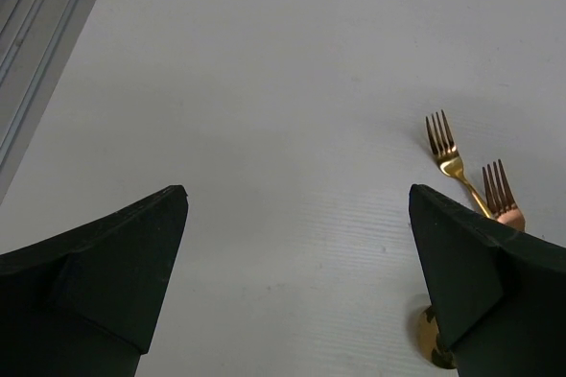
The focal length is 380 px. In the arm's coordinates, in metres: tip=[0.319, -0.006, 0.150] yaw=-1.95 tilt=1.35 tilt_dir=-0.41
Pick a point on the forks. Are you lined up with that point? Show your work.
Forks: at (444, 142)
Where the gripper would land, going straight down: (277, 258)
Gap right in the image ≈ 0.140 m
Gap up in the image ≈ 0.098 m
Image right, in the arm's axes = (cos(yaw), sin(yaw)) = (cos(-1.95), sin(-1.95)) = (-0.370, -0.929)
Image up, in the arm's axes = (-sin(yaw), cos(yaw)) = (0.929, -0.370)
Move = gap right * image right + gap up * image up = 0.140 * (-0.370, -0.929) + 0.098 * (0.929, -0.370) = (0.039, -0.166) m
Goal = tip + move = (0.319, -0.006) + (0.039, -0.166) = (0.358, -0.172) m
Distance to move = sqrt(0.039^2 + (-0.166)^2) = 0.171 m
Lined up (within 0.02 m)? 0.171 >= 0.02, so no
